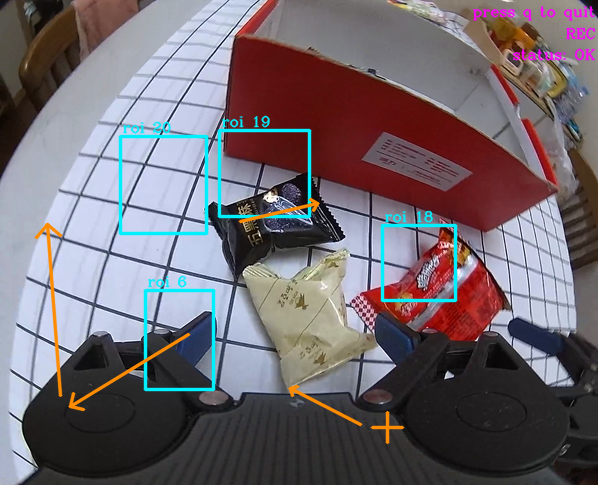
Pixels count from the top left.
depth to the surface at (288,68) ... 5.1in
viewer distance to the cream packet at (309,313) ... 5.8in
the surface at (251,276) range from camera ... 6.3in
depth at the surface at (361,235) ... 8.6in
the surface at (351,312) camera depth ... 7.7in
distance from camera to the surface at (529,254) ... 10.8in
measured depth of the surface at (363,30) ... 10.1in
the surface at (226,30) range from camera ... 11.3in
